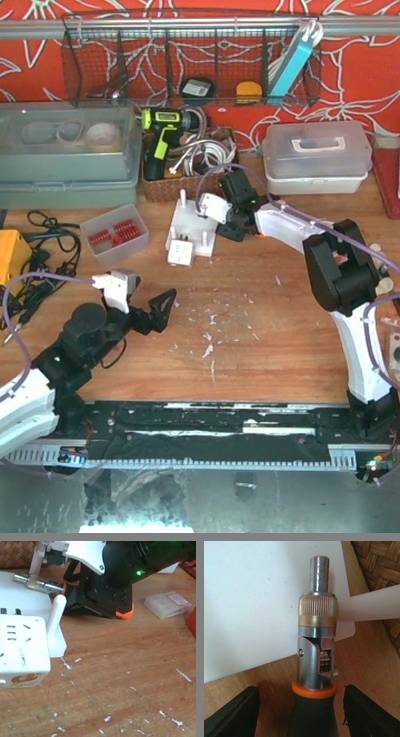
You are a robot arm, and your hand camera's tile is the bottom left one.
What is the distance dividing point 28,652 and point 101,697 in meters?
0.110

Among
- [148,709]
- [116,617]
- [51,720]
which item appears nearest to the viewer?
[51,720]

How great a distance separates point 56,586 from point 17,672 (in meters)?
0.191

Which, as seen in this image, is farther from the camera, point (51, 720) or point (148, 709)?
point (148, 709)

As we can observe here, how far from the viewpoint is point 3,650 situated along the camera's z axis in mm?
240

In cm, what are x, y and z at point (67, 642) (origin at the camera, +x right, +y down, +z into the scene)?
(-4.0, 0.4, 36.9)

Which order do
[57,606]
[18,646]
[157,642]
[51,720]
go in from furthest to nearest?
[157,642]
[57,606]
[51,720]
[18,646]

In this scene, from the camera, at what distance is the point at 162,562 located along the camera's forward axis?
28.8 cm

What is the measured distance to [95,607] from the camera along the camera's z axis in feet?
1.133

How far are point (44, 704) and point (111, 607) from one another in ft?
0.450

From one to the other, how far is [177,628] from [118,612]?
16.6cm

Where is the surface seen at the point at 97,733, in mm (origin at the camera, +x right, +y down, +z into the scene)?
(0, 94, 283)

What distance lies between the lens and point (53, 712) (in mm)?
282

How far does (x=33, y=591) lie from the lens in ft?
1.313

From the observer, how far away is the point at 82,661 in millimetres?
351

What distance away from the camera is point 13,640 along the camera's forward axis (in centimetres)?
24.9

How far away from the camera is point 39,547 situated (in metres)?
0.295

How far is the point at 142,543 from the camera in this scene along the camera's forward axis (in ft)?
0.936

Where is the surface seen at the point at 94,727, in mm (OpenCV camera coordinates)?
(-4, 89, 286)

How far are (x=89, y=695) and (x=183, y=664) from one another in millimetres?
177

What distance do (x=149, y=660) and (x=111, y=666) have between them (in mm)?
67

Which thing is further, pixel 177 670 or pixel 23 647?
pixel 177 670

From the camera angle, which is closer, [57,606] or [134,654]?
[57,606]
